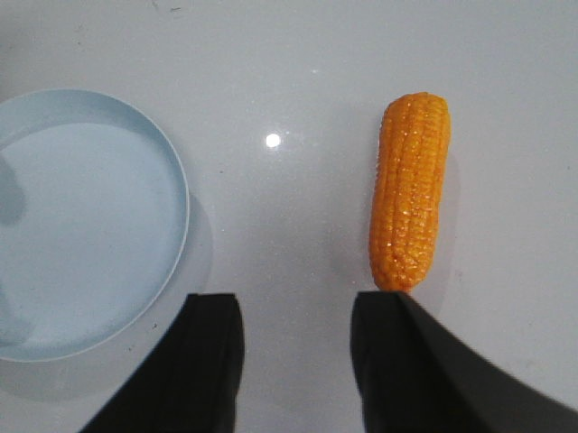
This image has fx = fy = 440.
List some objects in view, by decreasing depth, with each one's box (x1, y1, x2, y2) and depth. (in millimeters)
1. light blue plate: [0, 90, 189, 361]; 340 mm
2. orange corn cob: [369, 93, 451, 291]; 275 mm

